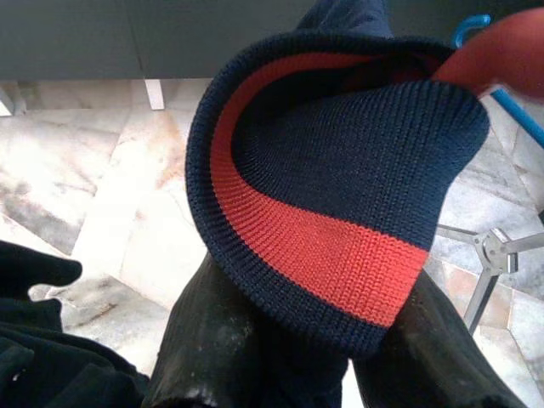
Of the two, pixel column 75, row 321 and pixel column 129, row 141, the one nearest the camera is pixel column 75, row 321.
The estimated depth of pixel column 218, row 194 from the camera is 64 mm.
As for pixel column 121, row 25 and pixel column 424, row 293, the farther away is pixel column 121, row 25.
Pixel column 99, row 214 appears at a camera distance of 782 mm.
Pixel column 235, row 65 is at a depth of 60 mm.
